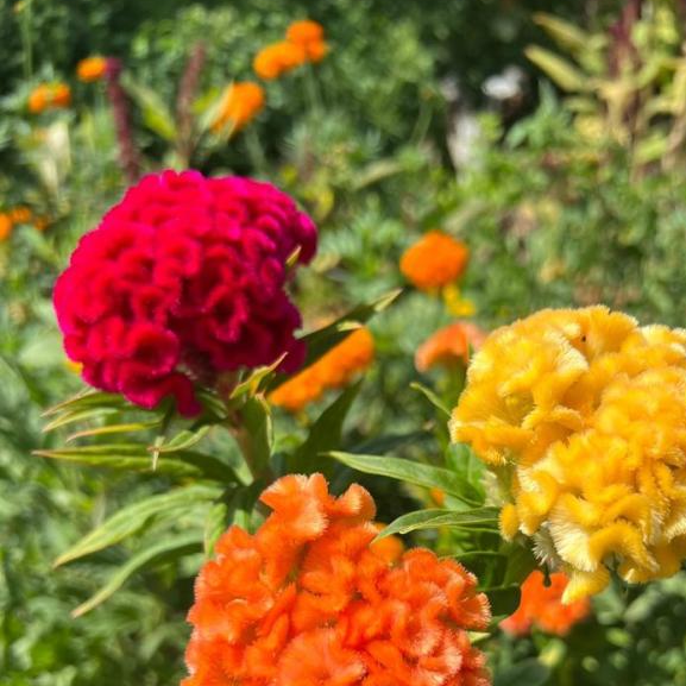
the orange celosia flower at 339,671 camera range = 49.4cm
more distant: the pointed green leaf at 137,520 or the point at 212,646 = the pointed green leaf at 137,520
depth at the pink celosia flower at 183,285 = 57.0cm
